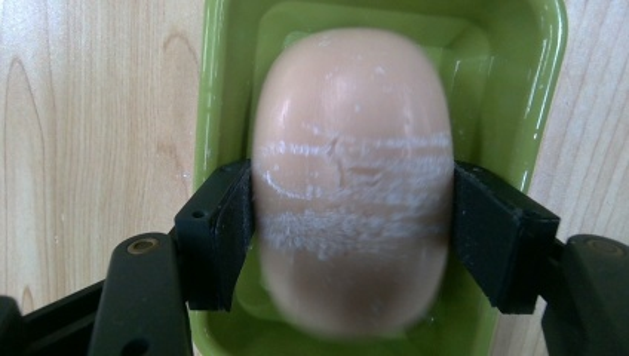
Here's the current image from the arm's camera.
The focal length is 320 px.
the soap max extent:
7 centimeters
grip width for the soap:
5 centimeters
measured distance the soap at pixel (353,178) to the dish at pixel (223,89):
4 centimeters
